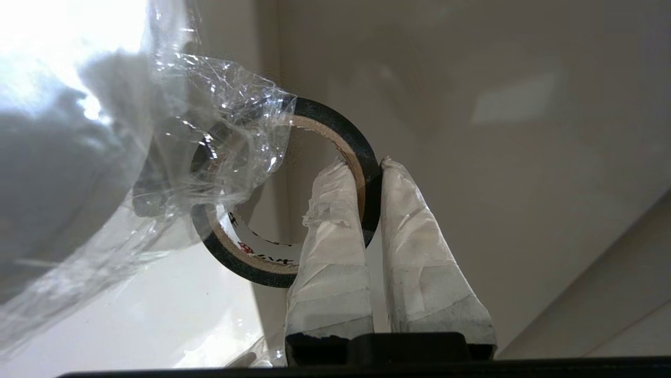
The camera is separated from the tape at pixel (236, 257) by 12.9 cm.
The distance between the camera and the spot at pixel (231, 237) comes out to 12.8 cm.
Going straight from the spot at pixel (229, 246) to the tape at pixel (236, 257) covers 0.5 cm.
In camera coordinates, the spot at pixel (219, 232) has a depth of 12.7 cm.
